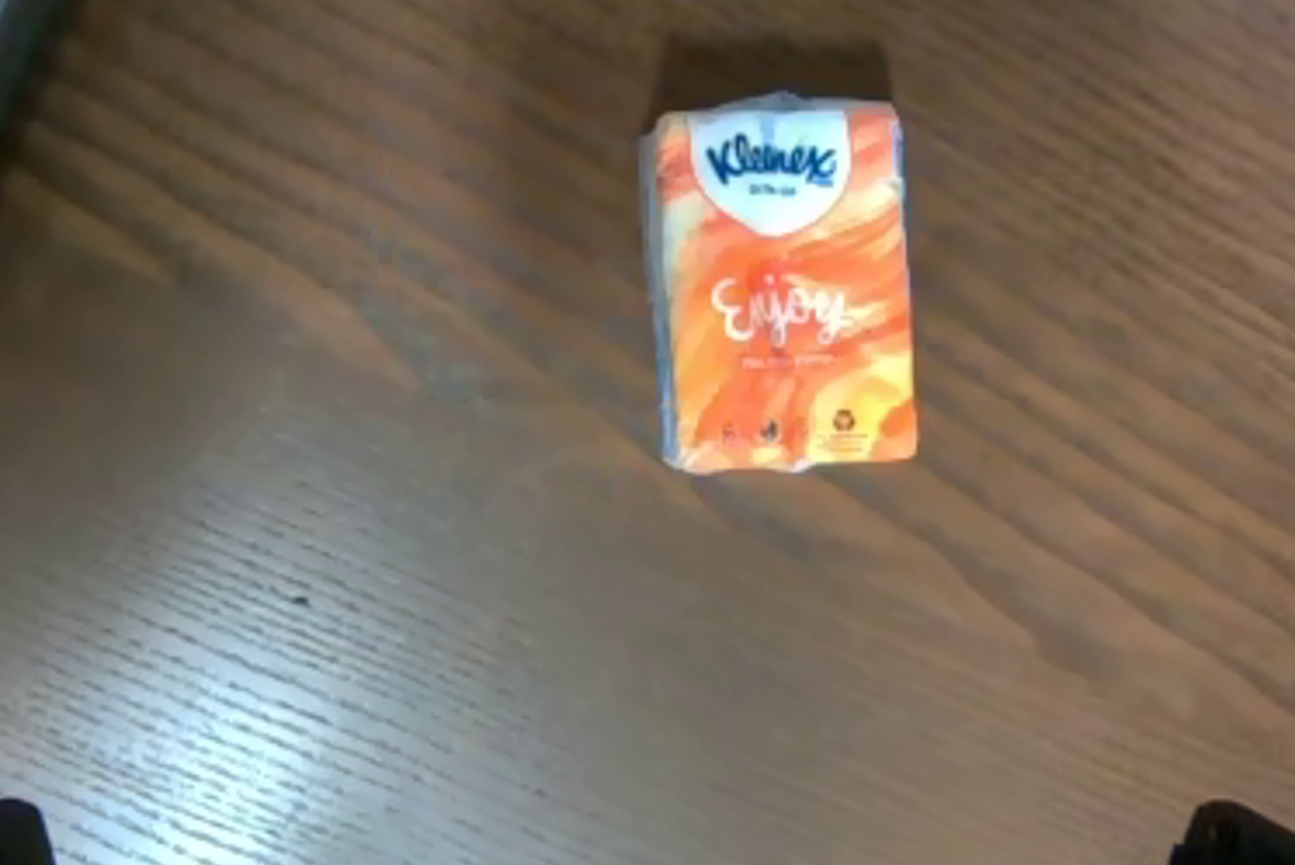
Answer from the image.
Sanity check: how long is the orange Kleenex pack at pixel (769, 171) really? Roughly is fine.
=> 8 cm
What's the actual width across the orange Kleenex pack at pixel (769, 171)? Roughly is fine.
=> 5 cm
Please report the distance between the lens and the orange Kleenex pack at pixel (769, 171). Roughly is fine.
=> 23 cm
